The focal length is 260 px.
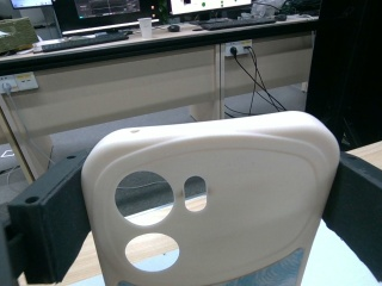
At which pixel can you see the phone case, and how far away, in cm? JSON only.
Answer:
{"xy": [243, 179], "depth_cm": 8.2}

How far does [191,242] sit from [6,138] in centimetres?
159.4

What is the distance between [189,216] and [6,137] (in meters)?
1.58

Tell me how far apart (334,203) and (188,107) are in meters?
2.31

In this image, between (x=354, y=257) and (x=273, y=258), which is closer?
(x=273, y=258)

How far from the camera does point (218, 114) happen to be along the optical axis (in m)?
1.74

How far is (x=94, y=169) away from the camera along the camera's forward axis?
7.6 centimetres

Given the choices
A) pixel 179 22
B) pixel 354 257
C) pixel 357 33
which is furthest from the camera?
pixel 179 22

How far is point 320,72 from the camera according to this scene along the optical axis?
4.149 ft

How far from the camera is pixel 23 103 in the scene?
1330mm

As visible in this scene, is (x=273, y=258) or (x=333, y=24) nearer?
(x=273, y=258)

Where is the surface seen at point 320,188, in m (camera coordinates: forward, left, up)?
(0.087, -0.043, -0.015)

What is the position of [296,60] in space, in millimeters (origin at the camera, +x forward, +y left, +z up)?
(1725, -700, 550)

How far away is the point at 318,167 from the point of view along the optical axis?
3.29 inches

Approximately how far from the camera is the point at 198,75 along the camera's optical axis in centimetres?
157.9

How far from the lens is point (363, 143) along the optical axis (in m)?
1.33

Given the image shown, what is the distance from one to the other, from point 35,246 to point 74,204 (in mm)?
16

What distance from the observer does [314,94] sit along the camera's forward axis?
1334 millimetres
